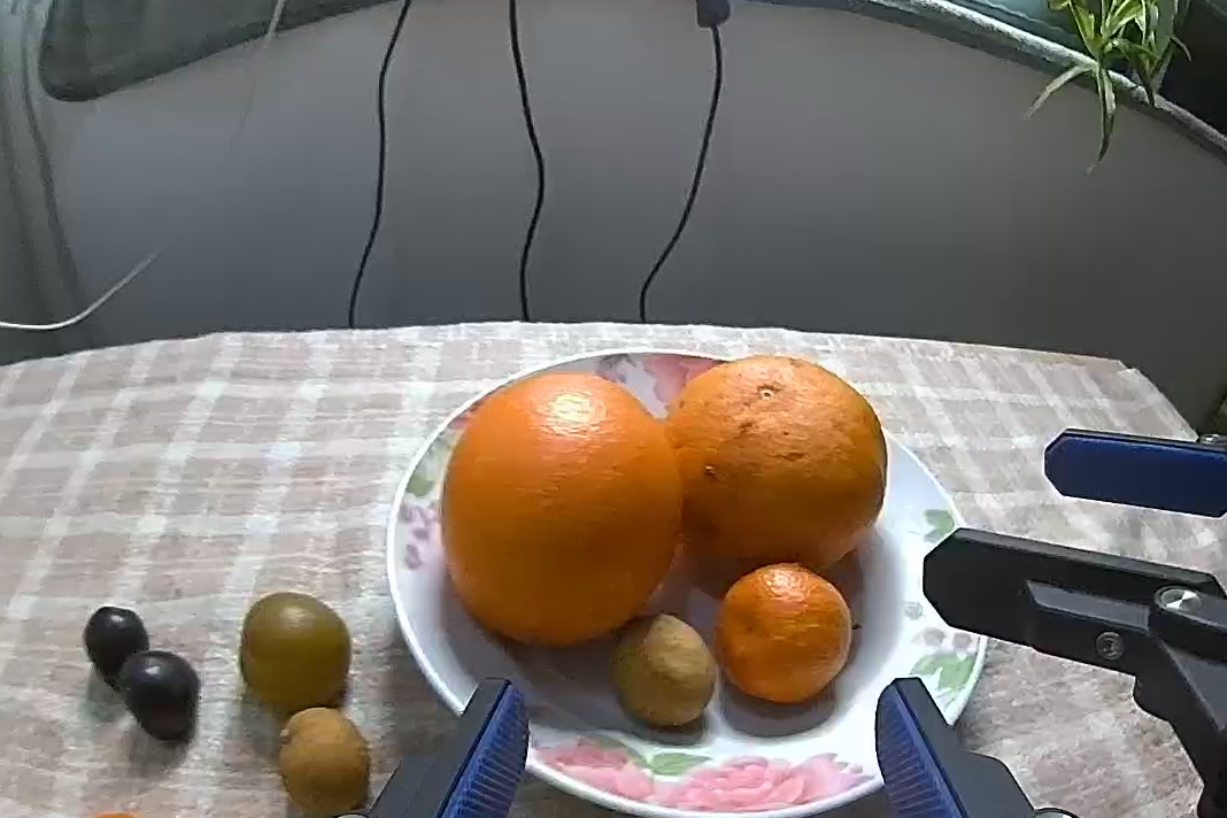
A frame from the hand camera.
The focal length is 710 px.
Which is nearer the right edge of the frame, the larger olive-green round fruit near (294, 650) or the small brown round fruit near (665, 668)?
The small brown round fruit

Where should a highlight box go to cover the larger olive-green round fruit near (294, 650), left or right?
Left

